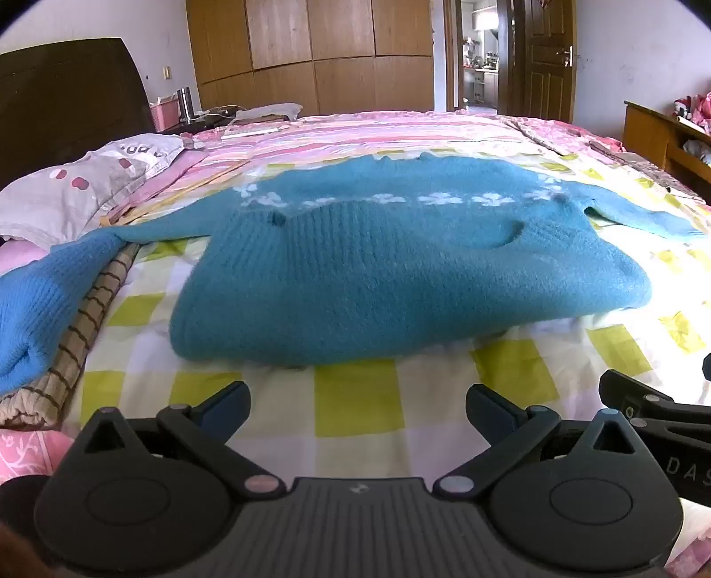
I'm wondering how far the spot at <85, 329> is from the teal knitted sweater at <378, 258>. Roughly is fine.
28 cm.
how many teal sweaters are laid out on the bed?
just one
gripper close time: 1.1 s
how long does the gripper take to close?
1.1 s
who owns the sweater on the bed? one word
unknown
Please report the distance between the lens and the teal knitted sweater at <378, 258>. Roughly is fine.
20 cm.
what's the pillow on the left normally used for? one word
sleeping
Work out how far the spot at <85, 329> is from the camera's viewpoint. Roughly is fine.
24 cm.
